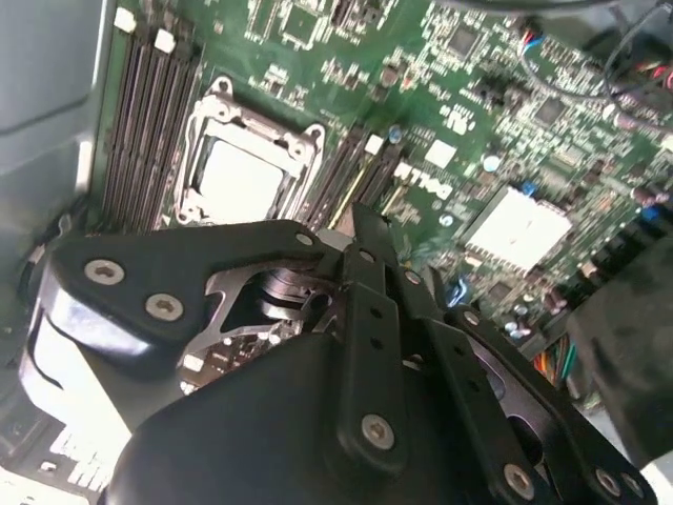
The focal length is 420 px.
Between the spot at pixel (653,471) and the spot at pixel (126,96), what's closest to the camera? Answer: the spot at pixel (653,471)
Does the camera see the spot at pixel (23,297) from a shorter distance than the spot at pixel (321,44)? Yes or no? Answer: no
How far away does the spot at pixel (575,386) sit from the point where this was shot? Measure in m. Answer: 0.248 m
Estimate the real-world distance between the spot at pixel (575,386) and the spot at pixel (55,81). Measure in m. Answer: 0.326 m
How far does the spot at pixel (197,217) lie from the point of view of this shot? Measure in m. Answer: 0.271 m
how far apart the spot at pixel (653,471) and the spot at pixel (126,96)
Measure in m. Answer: 0.316 m
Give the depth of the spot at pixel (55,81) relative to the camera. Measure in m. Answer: 0.196 m
